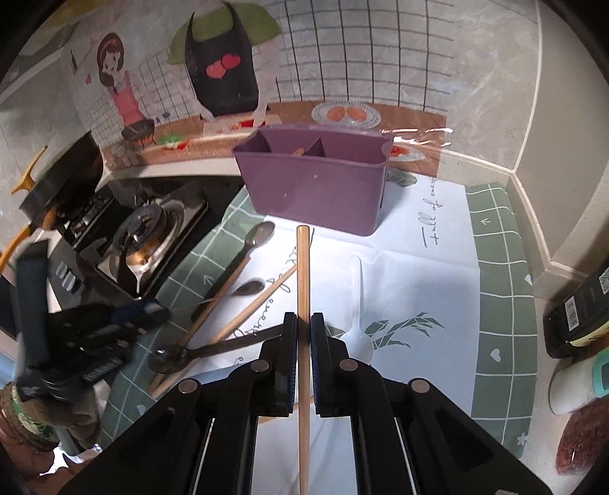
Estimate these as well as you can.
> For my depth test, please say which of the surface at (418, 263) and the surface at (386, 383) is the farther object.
the surface at (418, 263)
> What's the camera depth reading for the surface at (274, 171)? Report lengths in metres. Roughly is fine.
around 0.26 m
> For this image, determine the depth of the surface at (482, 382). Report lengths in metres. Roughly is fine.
around 0.16 m
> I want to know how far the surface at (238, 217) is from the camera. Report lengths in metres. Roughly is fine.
around 0.33 m
